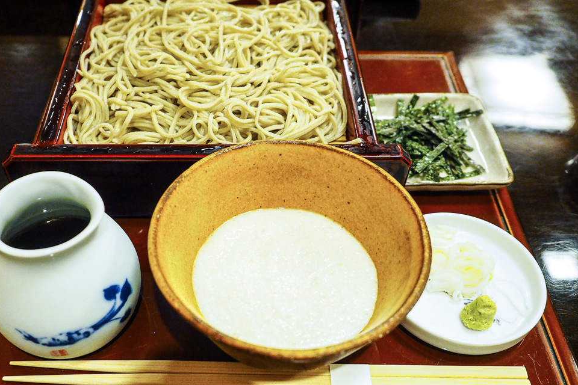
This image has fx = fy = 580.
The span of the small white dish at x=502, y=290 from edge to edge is 74mm.
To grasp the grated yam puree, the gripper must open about 78mm.
